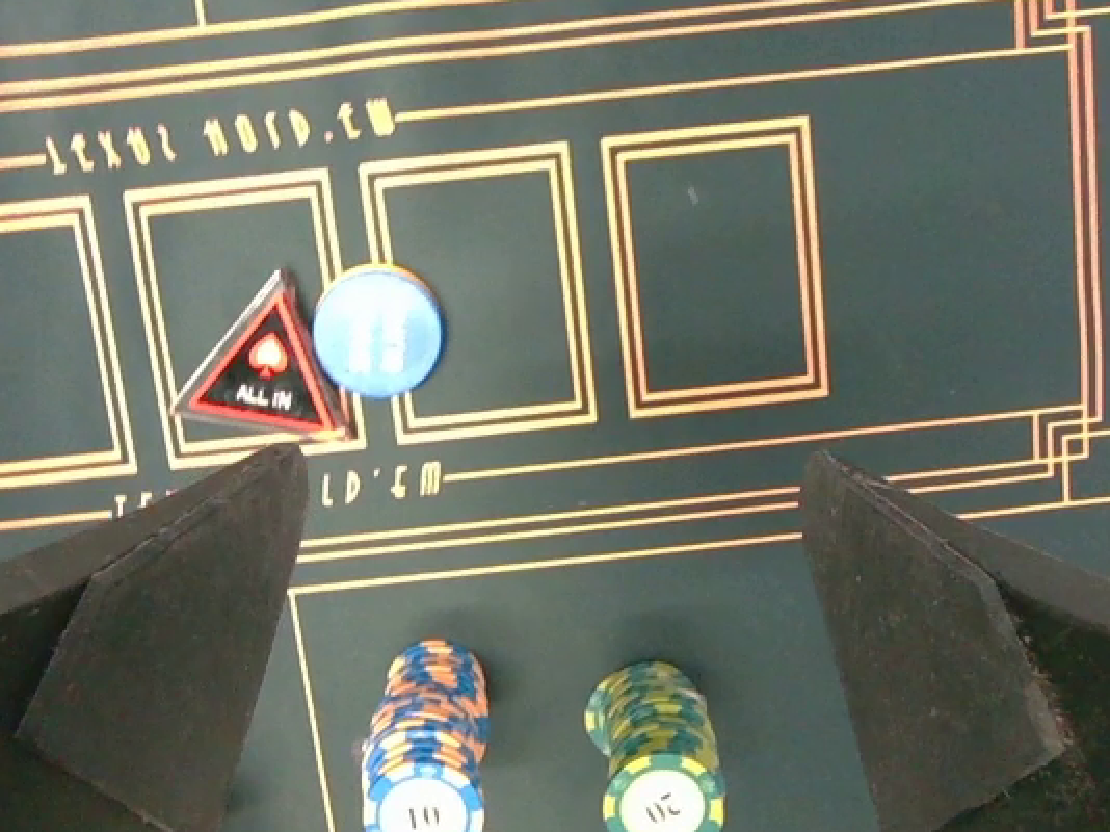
For grasp planning: is the width of the blue disc more than 80 mm? (Y/N)

N.

With the gripper camera fixed, should the blue disc be shifted right or left to centre it horizontally?

Right.

In camera terms, the target is the blue disc at [377, 331]: what left/right, up/down and forward/back move should the red triangular marker at [262, 379] make to get there?

Right by 44 mm, up by 18 mm and back by 1 mm.

